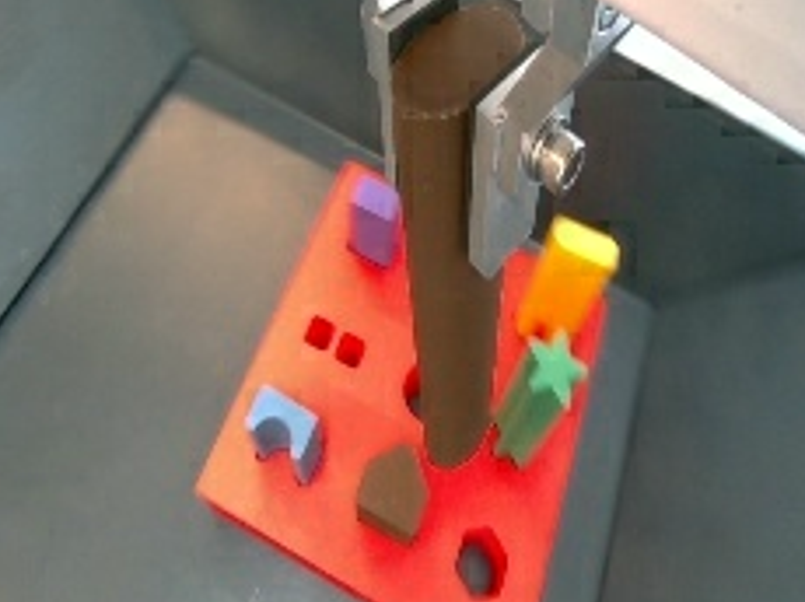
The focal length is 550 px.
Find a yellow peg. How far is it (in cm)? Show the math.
Pixel: (575, 264)
Opposite edges: (536, 273), (595, 295)
Span in pixels = √((595 - 536)² + (295 - 273)²) = 63 px
Physical span ≈ 4.0 cm
Distance = focal length × physical span / span in pixels = 550 × 4.0 / 63 = 34.9 cm
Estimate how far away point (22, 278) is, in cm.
43.8
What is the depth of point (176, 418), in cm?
42.1
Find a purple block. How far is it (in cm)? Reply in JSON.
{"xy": [372, 204], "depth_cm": 38.9}
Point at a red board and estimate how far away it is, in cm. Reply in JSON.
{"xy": [341, 341], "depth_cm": 40.7}
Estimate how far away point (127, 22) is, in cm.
50.1
